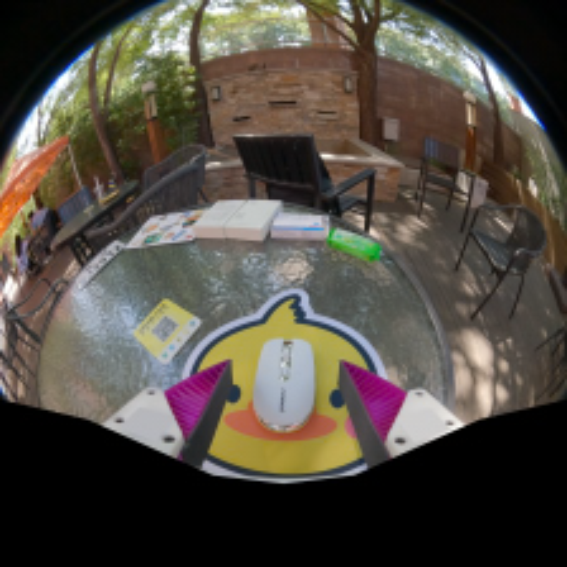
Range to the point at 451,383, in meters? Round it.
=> about 0.17 m
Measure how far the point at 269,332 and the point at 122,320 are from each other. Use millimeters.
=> about 240 mm
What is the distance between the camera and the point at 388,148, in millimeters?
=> about 3236 mm
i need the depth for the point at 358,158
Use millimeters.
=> about 1937 mm
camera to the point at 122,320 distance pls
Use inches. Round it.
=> about 11 in
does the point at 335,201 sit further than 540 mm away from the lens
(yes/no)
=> yes
